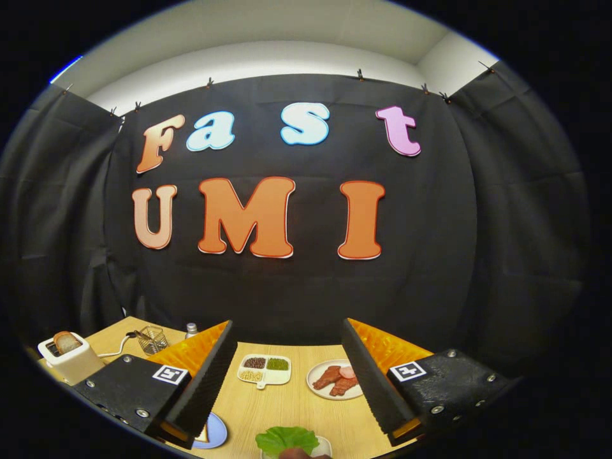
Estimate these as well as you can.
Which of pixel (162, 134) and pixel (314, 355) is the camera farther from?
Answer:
Pixel (162, 134).
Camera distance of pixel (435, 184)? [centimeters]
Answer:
65.0cm.
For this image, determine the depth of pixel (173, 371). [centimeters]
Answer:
5.5cm.
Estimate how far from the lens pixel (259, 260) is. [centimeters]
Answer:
71.0cm.
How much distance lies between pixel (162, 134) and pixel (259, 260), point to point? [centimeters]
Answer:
81.4cm.
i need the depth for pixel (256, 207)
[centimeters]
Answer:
69.0cm.
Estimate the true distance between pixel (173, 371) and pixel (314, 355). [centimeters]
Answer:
65.8cm.
